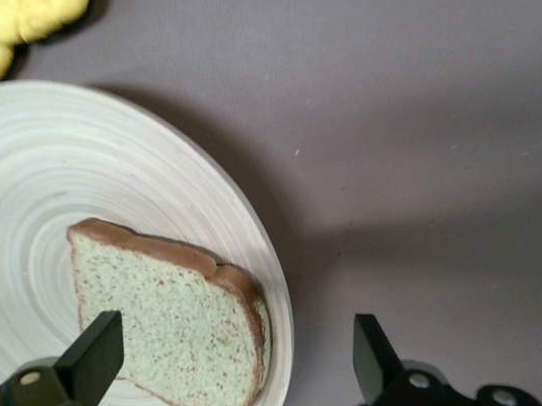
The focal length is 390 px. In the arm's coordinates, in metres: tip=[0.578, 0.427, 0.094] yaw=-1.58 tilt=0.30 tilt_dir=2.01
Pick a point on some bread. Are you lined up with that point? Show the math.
Bread: at (196, 319)
Going straight down, the gripper lands at: (272, 267)
Offset right in the image ≈ -0.045 m
Offset up in the image ≈ -0.036 m
Image right, in the arm's axes = (cos(yaw), sin(yaw)) = (cos(-1.58), sin(-1.58)) = (-0.009, -1.000)
Image up, in the arm's axes = (-sin(yaw), cos(yaw)) = (1.000, -0.009)
Move = offset right × image right + offset up × image up = -0.045 × (-0.009, -1.000) + (-0.036) × (1.000, -0.009) = (-0.036, 0.045) m
Goal = tip + move = (0.578, 0.427) + (-0.036, 0.045) = (0.542, 0.472) m
Distance to move = √((-0.036)² + 0.045²) = 0.058 m
Lined up (within 0.02 m)? 0.058 ≥ 0.02, so no
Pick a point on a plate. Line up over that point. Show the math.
Plate: at (40, 156)
Going straight down, the gripper lands at: (272, 267)
Offset right in the image ≈ -0.159 m
Offset up in the image ≈ 0.053 m
Image right, in the arm's axes = (cos(yaw), sin(yaw)) = (cos(-1.58), sin(-1.58)) = (-0.009, -1.000)
Image up, in the arm's axes = (-sin(yaw), cos(yaw)) = (1.000, -0.009)
Move = offset right × image right + offset up × image up = -0.159 × (-0.009, -1.000) + 0.053 × (1.000, -0.009) = (0.054, 0.159) m
Goal = tip + move = (0.578, 0.427) + (0.054, 0.159) = (0.632, 0.586) m
Distance to move = √(0.054² + 0.159²) = 0.168 m
Lined up already (within 0.02 m)? 0.168 ≥ 0.02, so no
